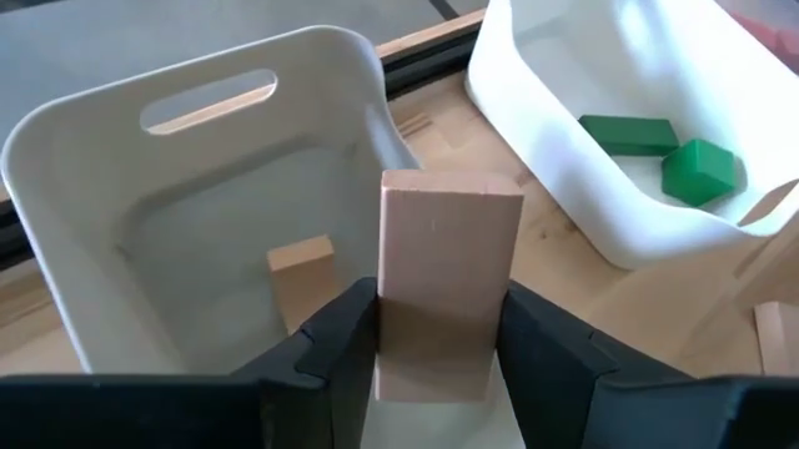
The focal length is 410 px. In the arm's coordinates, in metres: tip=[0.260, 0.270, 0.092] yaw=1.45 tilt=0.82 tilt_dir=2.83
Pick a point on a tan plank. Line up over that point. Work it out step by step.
Tan plank: pixel (445, 281)
Going straight down, the gripper lands at: (439, 299)
Error right in the image ~ -0.004 m
Error up in the image ~ -0.001 m
Image right, in the arm's axes = (cos(yaw), sin(yaw)) = (cos(1.45), sin(1.45)) = (0.121, 0.993)
Image up, in the arm's axes = (-sin(yaw), cos(yaw)) = (-0.993, 0.121)
Move = error right * image right + error up * image up = -0.004 * (0.121, 0.993) + (-0.001) * (-0.993, 0.121) = (0.001, -0.004) m
Target = tip + move = (0.260, 0.270) + (0.001, -0.004) = (0.261, 0.266) m
Distance to move = sqrt(0.001**2 + (-0.004)**2) = 0.004 m
Lined up to begin with (within 0.02 m)? 0.004 < 0.02, so yes
